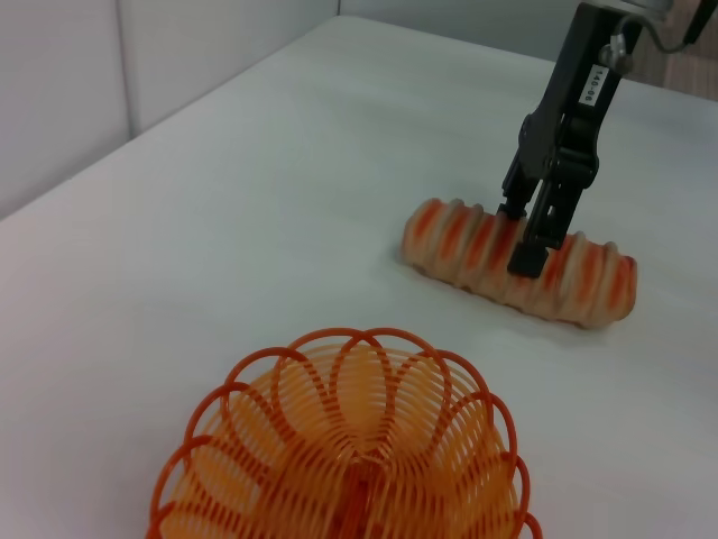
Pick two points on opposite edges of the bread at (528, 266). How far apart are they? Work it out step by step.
Actual size: about 13.4 cm
Endpoints: (404, 233), (635, 295)
Apparent size = sqrt((635 - 404)^2 + (295 - 233)^2) = 239 px
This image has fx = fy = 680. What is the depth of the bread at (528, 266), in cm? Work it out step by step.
Depth = focal length * actual size / apparent size = 680 * 13.4 / 239 = 38.1 cm
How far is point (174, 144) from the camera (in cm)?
52.4
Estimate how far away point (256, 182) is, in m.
0.492
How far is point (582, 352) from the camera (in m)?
0.382
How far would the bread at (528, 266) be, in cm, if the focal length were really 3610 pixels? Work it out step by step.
Depth = focal length * actual size / apparent size = 3610 * 13.4 / 239 = 202.4 cm
